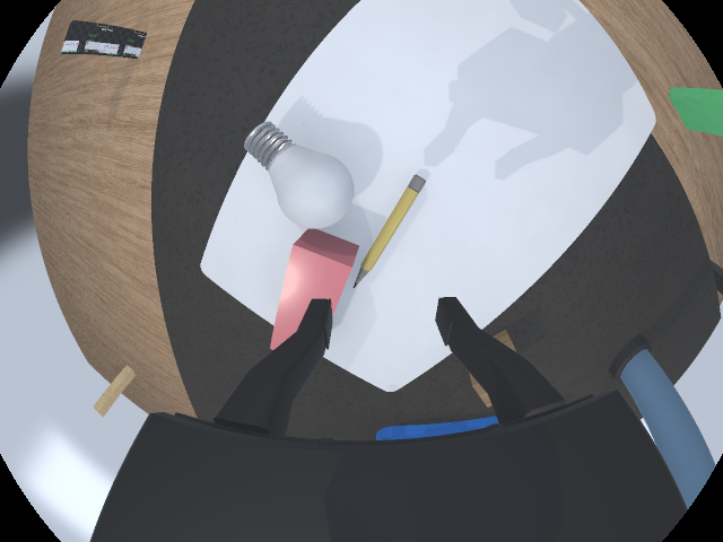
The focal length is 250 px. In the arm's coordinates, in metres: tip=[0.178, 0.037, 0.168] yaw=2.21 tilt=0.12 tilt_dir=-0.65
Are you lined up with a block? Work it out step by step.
Block: pixel (312, 278)
Going straight down, the gripper lands at: (388, 240)
Offset right in the image ≈ -0.050 m
Offset up in the image ≈ -0.017 m
Image right, in the arm's axes = (cos(yaw), sin(yaw)) = (cos(2.21), sin(2.21)) = (-0.597, 0.803)
Image up, in the arm's axes = (-sin(yaw), cos(yaw)) = (-0.803, -0.597)
Move = offset right × image right + offset up × image up = -0.050 × (-0.597, 0.803) + (-0.017) × (-0.803, -0.597) = (0.044, -0.030) m
Goal = tip + move = (0.178, 0.037) + (0.044, -0.030) = (0.222, 0.007) m
Length of the move = √(0.044² + (-0.030)²) = 0.053 m
Lined up (within 0.02 m)? 0.053 ≥ 0.02, so no
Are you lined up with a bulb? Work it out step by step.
Bulb: pixel (302, 178)
Going straight down, the gripper lands at: (388, 240)
Offset right in the image ≈ -0.048 m
Offset up in the image ≈ 0.051 m
Image right, in the arm's axes = (cos(yaw), sin(yaw)) = (cos(2.21), sin(2.21)) = (-0.597, 0.803)
Image up, in the arm's axes = (-sin(yaw), cos(yaw)) = (-0.803, -0.597)
Move = offset right × image right + offset up × image up = -0.048 × (-0.597, 0.803) + 0.051 × (-0.803, -0.597) = (-0.012, -0.069) m
Goal = tip + move = (0.178, 0.037) + (-0.012, -0.069) = (0.166, -0.032) m
Length of the move = √((-0.012)² + (-0.069)²) = 0.070 m
Lined up (within 0.02 m)? 0.070 ≥ 0.02, so no
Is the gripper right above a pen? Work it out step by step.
Pen: pixel (391, 226)
Going straight down, the gripper lands at: (388, 240)
Offset right in the image ≈ 0.001 m
Offset up in the image ≈ 0.012 m
Image right, in the arm's axes = (cos(yaw), sin(yaw)) = (cos(2.21), sin(2.21)) = (-0.597, 0.803)
Image up, in the arm's axes = (-sin(yaw), cos(yaw)) = (-0.803, -0.597)
Move = offset right × image right + offset up × image up = 0.001 × (-0.597, 0.803) + 0.012 × (-0.803, -0.597) = (-0.010, -0.006) m
Goal = tip + move = (0.178, 0.037) + (-0.010, -0.006) = (0.168, 0.031) m
Length of the move = √((-0.010)² + (-0.006)²) = 0.012 m
Lined up (within 0.02 m)? 0.012 < 0.02, so yes
